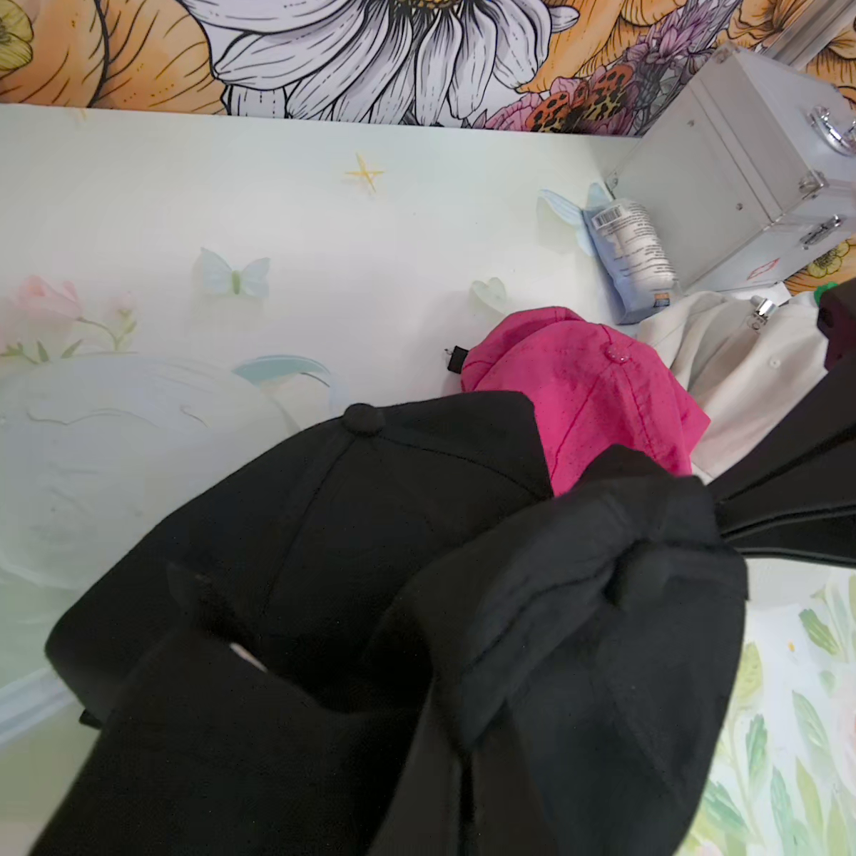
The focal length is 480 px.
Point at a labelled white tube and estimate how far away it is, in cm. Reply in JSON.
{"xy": [630, 251], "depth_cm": 49.1}
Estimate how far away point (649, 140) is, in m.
0.510
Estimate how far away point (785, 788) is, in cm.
35.4
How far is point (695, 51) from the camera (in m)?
0.583
